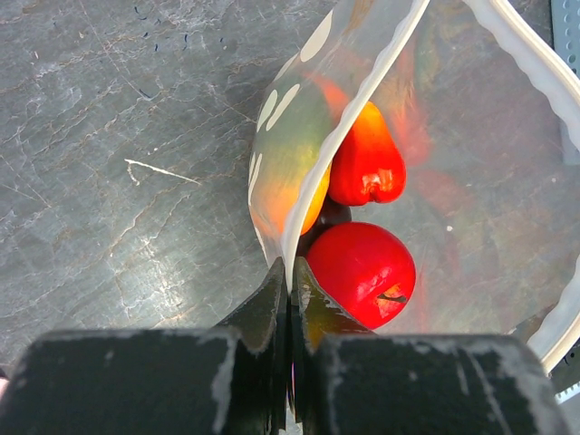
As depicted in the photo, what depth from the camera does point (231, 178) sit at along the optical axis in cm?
33.7

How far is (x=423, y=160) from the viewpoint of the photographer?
1.261 ft

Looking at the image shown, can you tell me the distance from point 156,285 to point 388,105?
0.293 m

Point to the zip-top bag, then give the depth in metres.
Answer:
(471,136), 0.397 metres

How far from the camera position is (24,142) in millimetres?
294

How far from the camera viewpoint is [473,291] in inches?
16.21

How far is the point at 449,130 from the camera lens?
0.389 meters

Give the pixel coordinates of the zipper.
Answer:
[370, 89]

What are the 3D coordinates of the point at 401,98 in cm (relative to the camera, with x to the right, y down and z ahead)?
(11.2, -12.5, 37.3)

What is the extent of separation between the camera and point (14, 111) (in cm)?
29.1

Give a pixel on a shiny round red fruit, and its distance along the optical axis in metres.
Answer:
(362,272), 0.238 metres

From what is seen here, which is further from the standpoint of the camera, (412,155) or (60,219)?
(412,155)

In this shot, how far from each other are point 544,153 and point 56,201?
52.5 centimetres

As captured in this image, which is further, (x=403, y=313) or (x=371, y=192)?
(x=403, y=313)

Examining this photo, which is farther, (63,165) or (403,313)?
(403,313)

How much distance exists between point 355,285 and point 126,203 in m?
0.216

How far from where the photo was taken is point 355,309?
0.769ft

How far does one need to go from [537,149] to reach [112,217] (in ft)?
1.553

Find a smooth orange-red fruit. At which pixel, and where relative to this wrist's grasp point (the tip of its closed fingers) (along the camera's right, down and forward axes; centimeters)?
(367, 163), offset (5.4, -5.7, 10.5)

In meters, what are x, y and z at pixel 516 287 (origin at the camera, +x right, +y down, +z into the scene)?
(0.268, 0.086, 0.427)

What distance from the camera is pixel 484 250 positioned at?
16.21 inches
